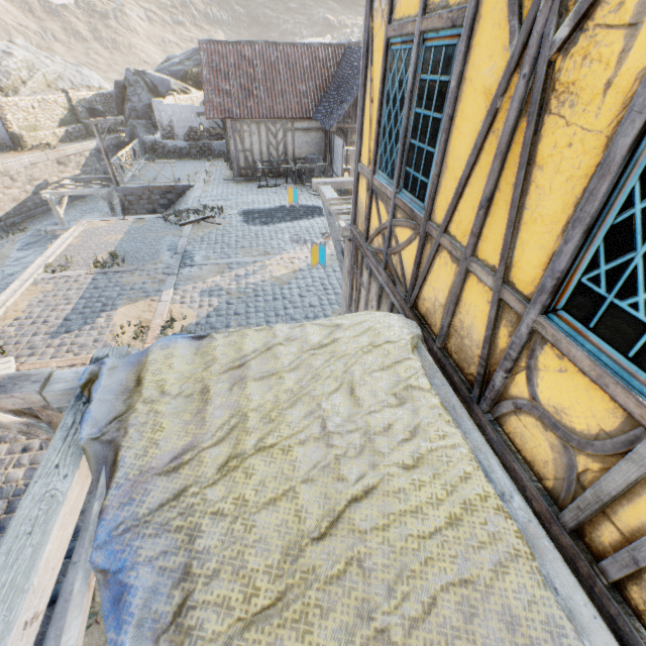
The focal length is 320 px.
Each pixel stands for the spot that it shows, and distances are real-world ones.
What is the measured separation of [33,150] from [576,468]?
3357cm

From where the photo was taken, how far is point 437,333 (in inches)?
121

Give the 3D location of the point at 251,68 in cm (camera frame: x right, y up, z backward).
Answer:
(-370, 1325, -1680)

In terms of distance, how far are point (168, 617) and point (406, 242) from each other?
3384 mm

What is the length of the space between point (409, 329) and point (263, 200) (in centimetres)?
1419

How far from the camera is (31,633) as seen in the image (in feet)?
5.31

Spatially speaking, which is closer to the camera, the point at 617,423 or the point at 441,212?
the point at 617,423

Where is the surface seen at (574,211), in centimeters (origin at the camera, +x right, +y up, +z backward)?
(125, 56, -161)

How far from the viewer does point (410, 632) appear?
1.47 m

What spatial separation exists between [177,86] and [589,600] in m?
37.5

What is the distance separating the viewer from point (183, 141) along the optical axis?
22.0 m

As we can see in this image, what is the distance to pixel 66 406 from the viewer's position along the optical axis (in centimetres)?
303

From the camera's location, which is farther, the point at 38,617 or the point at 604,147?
the point at 38,617

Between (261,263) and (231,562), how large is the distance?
9.62 meters

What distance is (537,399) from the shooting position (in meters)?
1.97

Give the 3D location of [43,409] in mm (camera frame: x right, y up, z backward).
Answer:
(-2489, -770, -2881)

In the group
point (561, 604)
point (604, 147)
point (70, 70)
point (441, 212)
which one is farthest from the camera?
point (70, 70)

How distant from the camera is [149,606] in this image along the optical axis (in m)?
1.55

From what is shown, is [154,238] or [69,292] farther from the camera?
[154,238]

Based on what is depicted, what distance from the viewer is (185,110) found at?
69.4ft

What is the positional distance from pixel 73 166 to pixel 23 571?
1233 inches

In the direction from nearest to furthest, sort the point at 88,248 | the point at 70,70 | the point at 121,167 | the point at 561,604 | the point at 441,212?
the point at 561,604 → the point at 441,212 → the point at 88,248 → the point at 121,167 → the point at 70,70

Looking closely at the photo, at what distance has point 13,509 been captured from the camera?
4.72 meters
